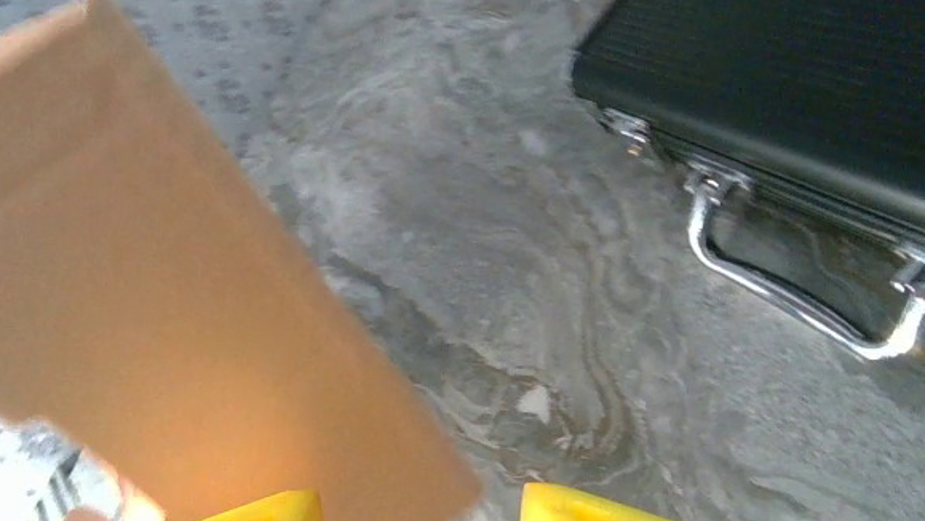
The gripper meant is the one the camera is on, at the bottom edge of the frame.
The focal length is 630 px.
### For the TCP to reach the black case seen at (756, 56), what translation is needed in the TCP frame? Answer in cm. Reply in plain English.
Relative to the jaws and in their own frame, the black case seen at (756, 56) is 13.9 centimeters to the right, 4.7 centimeters up and 19.7 centimeters forward.

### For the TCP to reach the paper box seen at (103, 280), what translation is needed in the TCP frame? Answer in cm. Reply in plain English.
Relative to the jaws and in their own frame, the paper box seen at (103, 280) is 4.2 centimeters to the left, 3.7 centimeters up and 0.5 centimeters forward.

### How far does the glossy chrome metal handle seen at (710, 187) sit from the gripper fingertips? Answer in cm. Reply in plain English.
Measured from the fingertips, the glossy chrome metal handle seen at (710, 187) is 24.1 centimeters away.

